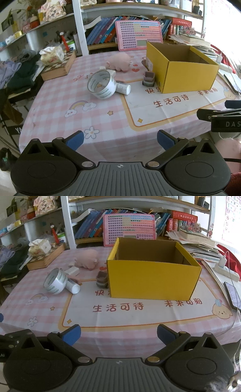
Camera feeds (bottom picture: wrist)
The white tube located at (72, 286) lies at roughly 33.6 cm from the camera.
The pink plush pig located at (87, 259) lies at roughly 43.6 cm from the camera.
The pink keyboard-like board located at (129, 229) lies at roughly 63.2 cm from the camera.
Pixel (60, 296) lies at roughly 35.1 cm from the camera.
